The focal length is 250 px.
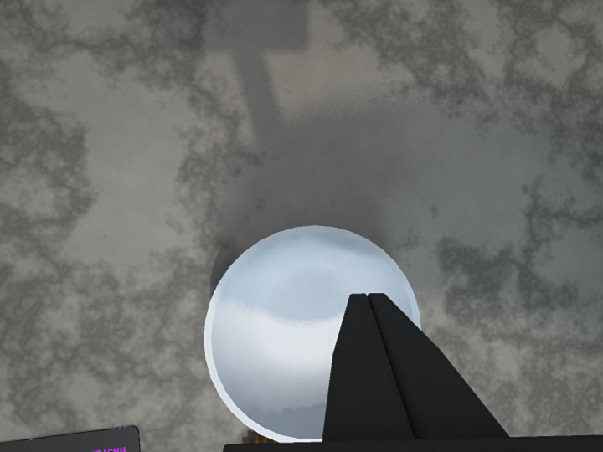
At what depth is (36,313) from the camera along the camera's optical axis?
12.3 centimetres

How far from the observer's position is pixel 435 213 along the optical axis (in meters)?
0.138

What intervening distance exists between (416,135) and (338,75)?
5.4 centimetres

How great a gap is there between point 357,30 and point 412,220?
4.29 inches

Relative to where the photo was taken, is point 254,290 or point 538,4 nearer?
point 254,290

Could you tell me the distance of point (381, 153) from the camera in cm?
13.7

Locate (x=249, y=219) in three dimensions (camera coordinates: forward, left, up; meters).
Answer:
(0.131, 0.027, 0.003)

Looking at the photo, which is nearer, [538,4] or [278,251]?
[278,251]

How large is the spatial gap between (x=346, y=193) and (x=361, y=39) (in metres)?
0.086

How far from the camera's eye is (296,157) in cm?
13.4

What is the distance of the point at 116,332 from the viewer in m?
0.125

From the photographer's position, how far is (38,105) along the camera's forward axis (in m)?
0.126

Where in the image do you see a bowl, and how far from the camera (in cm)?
[291,324], 12.7 cm

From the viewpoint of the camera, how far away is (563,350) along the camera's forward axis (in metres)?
0.141

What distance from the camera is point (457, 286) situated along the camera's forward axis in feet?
0.453

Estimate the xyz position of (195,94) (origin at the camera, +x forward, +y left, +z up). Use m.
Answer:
(0.131, 0.055, 0.069)

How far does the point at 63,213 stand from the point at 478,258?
219 millimetres
